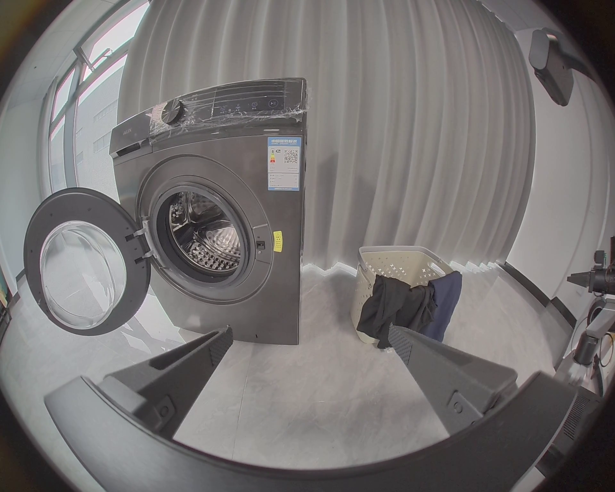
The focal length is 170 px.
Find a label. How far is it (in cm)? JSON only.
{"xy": [283, 164], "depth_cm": 31.8}
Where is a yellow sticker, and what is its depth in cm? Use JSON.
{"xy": [277, 241], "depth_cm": 39.5}
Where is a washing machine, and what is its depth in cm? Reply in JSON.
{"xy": [287, 212], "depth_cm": 36.4}
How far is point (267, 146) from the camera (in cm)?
30.0
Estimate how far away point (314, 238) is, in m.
1.060
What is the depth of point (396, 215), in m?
0.926
